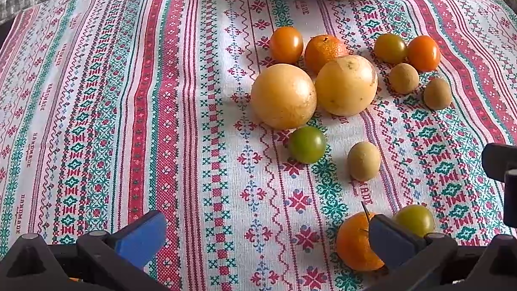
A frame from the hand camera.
Input: If you spun the picture half a turn, which of the green tomato near (306, 141) or the orange tomato near (424, 55) would sit lower in the frame? Return JSON.
Output: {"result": "the orange tomato"}
Input: For a viewer looking at a mirror reflection of this photo, which item sits on the left-hand side, the orange tomato near (424, 55) or the green tomato near (306, 141)? Return JSON.
Output: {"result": "the orange tomato"}
Input: Ranking the objects by how close they appear to the image's bottom edge, closest first, does the orange tomato near (424, 55) rank above the green tomato near (306, 141)? Return JSON.
Output: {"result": "no"}
